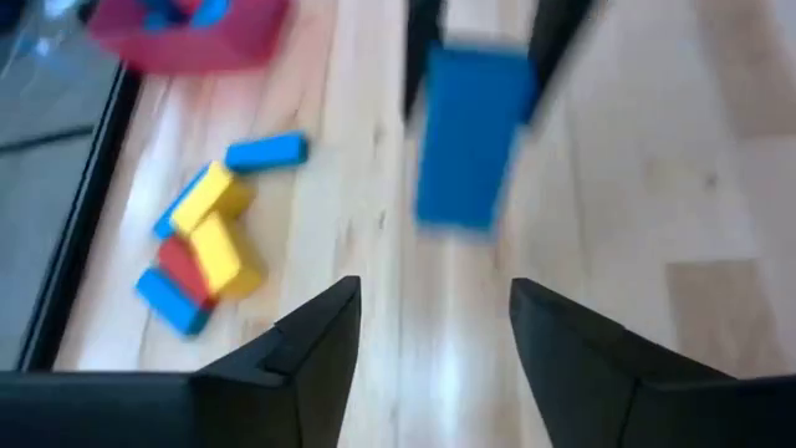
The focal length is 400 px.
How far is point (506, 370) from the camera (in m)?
0.245
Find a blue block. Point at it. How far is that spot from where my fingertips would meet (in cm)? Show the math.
Where the fingertips would meet: at (439, 298), depth ≈ 11.0 cm
Blue block: at (467, 137), depth ≈ 12.3 cm
Ahead = object depth − fingertip depth = 12.3 − 11.0 = 1.3 cm
Right of the fingertips ≈ 1.0 cm
Down from the fingertips ≈ -4.7 cm
Straight-line distance = √(ahead² + right² + down²) = √(1.3² + 1.0² + (-4.7)²) = 5.0 cm
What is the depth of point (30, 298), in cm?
38.4
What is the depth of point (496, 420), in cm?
23.7
